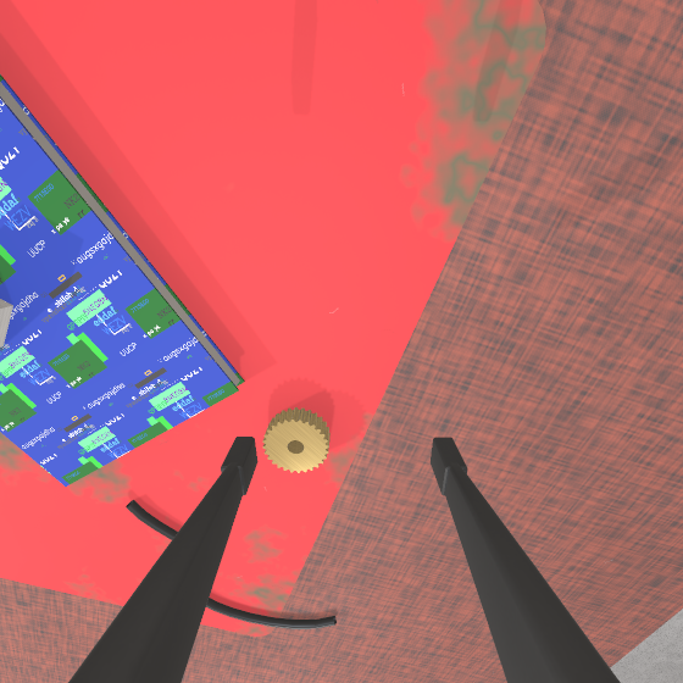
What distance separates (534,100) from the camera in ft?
0.40

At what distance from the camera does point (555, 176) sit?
130 mm

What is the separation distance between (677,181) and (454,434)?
155 mm

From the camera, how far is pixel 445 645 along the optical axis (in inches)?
10.24

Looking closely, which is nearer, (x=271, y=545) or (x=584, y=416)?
(x=584, y=416)

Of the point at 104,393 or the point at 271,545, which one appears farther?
the point at 271,545

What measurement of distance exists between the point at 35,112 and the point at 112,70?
39 mm

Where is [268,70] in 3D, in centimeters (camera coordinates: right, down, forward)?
(-2.9, -10.7, 11.9)

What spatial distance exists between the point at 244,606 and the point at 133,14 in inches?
14.41

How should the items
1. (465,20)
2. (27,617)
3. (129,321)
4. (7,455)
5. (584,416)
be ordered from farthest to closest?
1. (27,617)
2. (7,455)
3. (584,416)
4. (129,321)
5. (465,20)

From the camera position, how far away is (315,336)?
0.16 m

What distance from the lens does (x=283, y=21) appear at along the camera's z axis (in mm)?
114

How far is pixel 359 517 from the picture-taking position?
207 millimetres

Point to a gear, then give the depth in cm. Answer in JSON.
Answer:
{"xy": [300, 431], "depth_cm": 16.8}

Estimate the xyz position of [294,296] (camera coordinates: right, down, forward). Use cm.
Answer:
(-2.4, -2.2, 15.2)

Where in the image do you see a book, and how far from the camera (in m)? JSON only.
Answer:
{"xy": [87, 318], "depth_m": 0.148}

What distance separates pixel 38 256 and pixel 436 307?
0.19m

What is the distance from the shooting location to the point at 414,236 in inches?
5.52

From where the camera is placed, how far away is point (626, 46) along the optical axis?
114 mm
